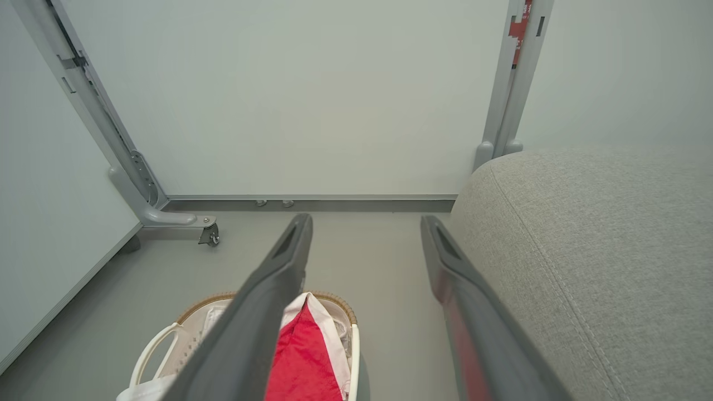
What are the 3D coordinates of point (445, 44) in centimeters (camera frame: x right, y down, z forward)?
(19.5, -38.2, 59.0)

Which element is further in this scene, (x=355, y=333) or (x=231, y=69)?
(x=231, y=69)

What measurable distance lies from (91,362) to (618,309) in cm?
91.1

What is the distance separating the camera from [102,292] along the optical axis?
73.3 centimetres

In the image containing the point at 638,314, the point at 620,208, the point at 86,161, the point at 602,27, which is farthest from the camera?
the point at 86,161

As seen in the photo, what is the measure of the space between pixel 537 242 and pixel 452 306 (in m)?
0.272

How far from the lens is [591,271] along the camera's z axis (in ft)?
0.797

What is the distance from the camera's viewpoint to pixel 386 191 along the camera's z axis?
83.8 cm

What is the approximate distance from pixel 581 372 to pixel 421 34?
64.3 cm

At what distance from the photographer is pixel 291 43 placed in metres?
0.617

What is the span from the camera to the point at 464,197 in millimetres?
467

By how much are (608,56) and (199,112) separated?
991mm

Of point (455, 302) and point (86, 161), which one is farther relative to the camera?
point (86, 161)

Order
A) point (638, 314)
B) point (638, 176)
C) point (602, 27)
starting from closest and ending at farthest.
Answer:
point (638, 314) → point (638, 176) → point (602, 27)

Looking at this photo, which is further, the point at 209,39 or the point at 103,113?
the point at 103,113

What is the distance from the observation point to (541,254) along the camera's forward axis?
282mm

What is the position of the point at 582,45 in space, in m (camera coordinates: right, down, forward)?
(0.482, -0.372, 0.559)

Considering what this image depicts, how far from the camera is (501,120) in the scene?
67.9 centimetres

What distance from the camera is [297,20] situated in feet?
1.932

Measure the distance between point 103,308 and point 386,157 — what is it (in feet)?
2.800

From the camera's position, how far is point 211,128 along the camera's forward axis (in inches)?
30.17

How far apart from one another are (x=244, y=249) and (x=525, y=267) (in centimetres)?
74.6

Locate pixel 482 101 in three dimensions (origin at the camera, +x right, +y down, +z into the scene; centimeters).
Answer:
(30.3, -28.5, 65.3)
